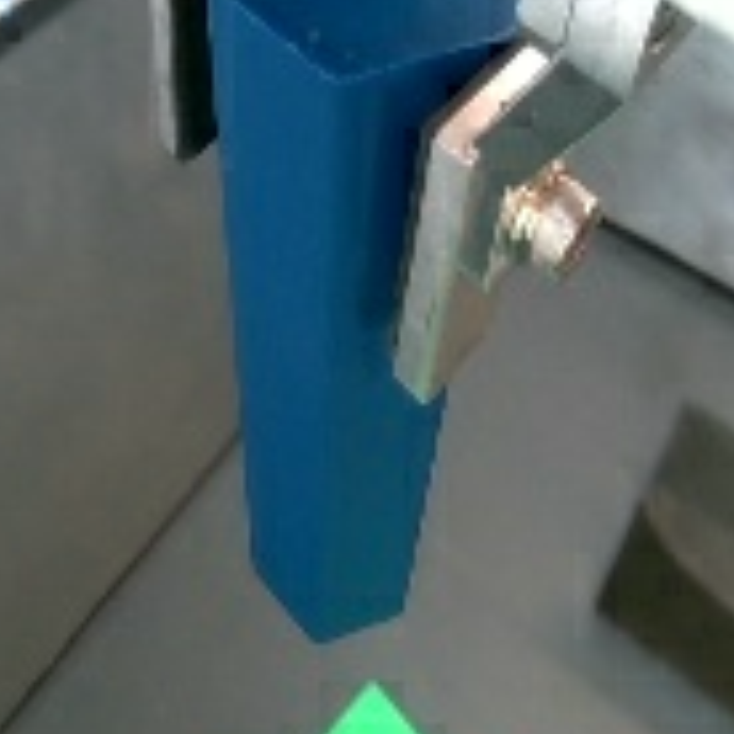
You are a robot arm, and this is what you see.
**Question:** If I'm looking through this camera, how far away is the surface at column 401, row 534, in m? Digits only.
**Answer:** 0.22

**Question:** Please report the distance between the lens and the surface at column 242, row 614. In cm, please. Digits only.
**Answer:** 45

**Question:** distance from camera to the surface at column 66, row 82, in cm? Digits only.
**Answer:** 44

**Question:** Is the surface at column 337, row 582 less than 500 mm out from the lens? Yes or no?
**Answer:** yes

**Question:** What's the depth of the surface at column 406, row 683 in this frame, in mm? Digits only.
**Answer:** 438

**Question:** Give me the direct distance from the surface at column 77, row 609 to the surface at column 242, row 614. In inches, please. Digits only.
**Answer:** 3

